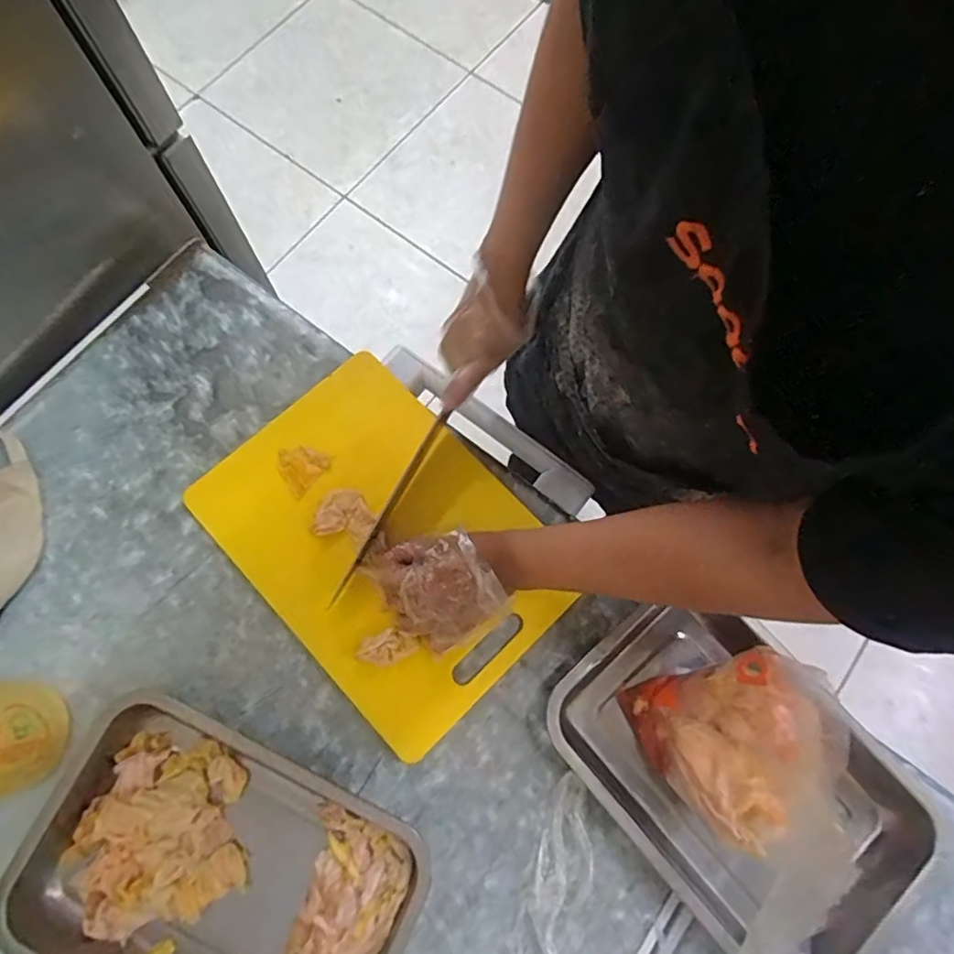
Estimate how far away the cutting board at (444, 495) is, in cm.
57.8
